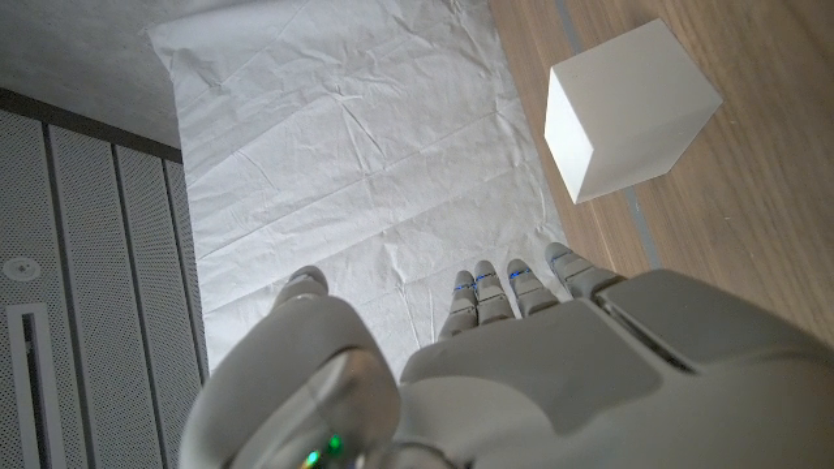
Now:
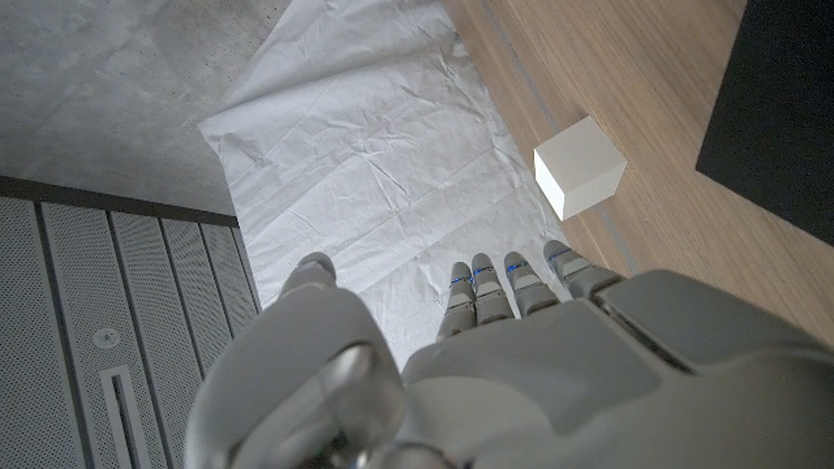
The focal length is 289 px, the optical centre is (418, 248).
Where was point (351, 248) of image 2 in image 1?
[307, 209]
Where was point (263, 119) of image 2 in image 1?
[226, 36]
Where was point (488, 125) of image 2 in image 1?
[493, 83]
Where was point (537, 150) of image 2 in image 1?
[555, 70]
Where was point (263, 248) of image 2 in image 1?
[206, 192]
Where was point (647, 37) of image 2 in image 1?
out of view
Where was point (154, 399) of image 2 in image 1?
[75, 346]
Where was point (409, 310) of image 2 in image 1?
[365, 296]
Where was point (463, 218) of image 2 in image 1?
[445, 194]
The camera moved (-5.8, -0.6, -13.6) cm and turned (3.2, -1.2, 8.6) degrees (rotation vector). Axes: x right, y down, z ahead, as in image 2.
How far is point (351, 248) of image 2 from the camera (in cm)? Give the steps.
In image 1: (307, 209)
Lens distortion: small
Corrected for the turn = (307, 209) rotated by (-3.2, 1.2, -8.6) degrees = (311, 242)
Shift in x = 311 - 351 = -40 px
Pixels from centre = 311 - 418 = -107 px
Depth = (focal length · move right - pixels from centre · move ahead) / shift = (289 · (-5.8) - (-107) · (-13.6)) / (-40) = (-1676.2 - 1455.2) / (-40) = -3131.4 / (-40) = 78.3 cm
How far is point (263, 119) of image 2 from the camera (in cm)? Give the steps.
In image 1: (226, 36)
Lens distortion: small, but non-square pixels can throw off triangulation
Depth ≈ 93.5 cm
